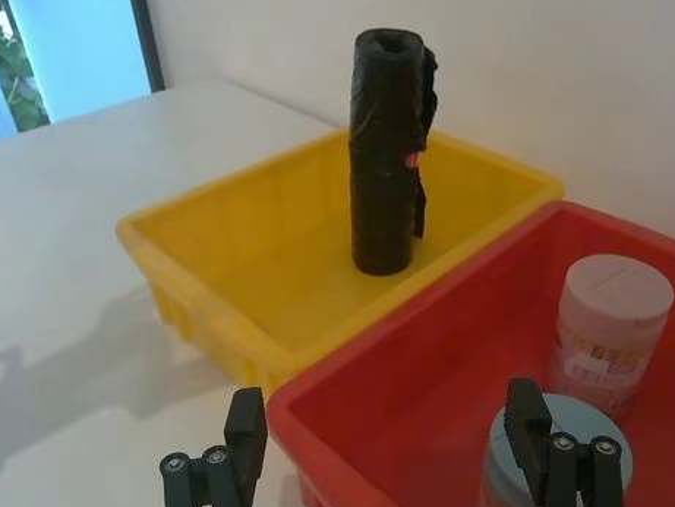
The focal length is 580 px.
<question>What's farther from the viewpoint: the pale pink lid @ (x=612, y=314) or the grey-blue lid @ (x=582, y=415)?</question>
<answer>the pale pink lid</answer>
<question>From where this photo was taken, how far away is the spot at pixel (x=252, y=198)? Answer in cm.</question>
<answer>41.6 centimeters</answer>
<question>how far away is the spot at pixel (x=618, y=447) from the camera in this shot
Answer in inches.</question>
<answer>5.6 inches</answer>
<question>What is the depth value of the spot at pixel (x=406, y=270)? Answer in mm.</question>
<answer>418 millimeters</answer>
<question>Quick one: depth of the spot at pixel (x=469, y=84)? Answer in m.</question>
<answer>0.488 meters</answer>
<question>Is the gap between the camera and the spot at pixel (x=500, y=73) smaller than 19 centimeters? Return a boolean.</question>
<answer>false</answer>
